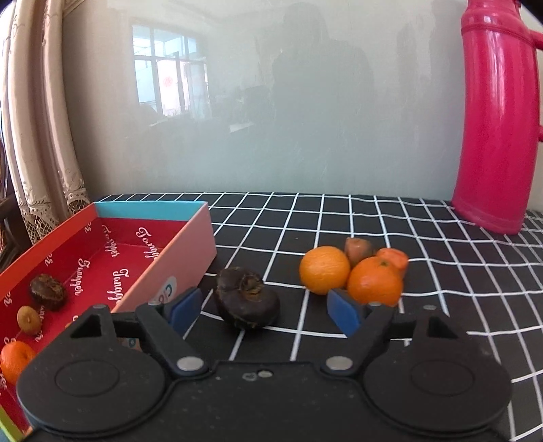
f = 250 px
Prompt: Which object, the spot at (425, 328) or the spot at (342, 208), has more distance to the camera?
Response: the spot at (342, 208)

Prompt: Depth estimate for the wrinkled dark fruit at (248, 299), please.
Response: 166 millimetres

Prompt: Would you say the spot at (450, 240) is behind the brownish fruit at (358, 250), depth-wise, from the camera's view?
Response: yes

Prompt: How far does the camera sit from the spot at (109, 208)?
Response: 259 millimetres

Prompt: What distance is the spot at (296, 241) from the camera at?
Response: 268 millimetres

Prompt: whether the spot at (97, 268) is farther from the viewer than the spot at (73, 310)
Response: yes

